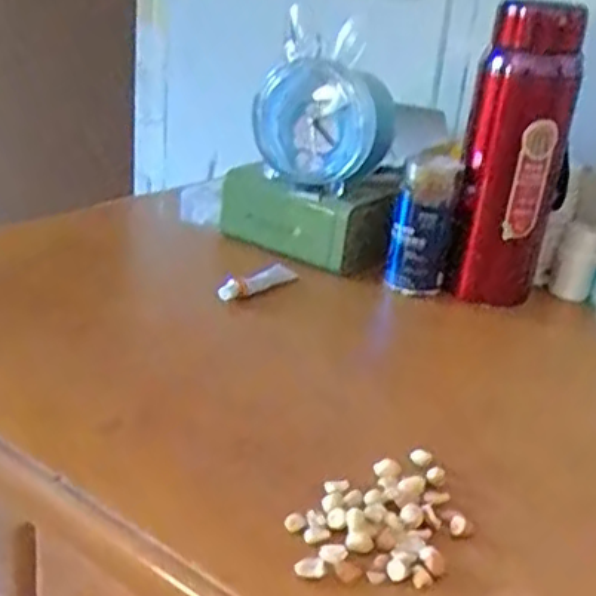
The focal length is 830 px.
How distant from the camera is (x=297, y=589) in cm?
38.6

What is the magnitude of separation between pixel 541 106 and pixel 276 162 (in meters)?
0.240

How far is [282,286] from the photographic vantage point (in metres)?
0.730

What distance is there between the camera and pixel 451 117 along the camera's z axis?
0.844 meters

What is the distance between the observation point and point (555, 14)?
2.174ft

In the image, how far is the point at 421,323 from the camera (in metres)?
0.728

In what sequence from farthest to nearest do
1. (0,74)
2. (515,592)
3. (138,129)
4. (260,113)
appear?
(138,129)
(0,74)
(260,113)
(515,592)

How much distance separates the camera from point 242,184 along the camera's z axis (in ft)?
2.663

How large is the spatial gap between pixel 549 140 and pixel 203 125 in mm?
599

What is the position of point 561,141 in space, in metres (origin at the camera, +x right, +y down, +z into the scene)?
(0.218, -0.129, 0.705)

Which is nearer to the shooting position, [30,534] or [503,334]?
[30,534]

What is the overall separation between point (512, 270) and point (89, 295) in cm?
49.5

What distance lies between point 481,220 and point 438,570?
0.392m

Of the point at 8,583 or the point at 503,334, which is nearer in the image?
the point at 8,583

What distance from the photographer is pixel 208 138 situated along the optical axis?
1.168 metres

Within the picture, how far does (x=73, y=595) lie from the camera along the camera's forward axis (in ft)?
1.497

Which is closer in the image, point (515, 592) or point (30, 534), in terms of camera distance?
point (515, 592)

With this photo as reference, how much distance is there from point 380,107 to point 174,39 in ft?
1.575

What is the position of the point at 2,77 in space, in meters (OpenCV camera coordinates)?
(-0.317, -0.236, 0.892)

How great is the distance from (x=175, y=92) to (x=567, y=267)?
0.622 metres

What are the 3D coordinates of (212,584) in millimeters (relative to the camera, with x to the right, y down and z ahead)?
(-39, 130, 370)

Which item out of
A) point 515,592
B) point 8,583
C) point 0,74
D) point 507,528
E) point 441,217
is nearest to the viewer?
point 515,592

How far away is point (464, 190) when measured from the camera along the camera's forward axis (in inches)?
28.28
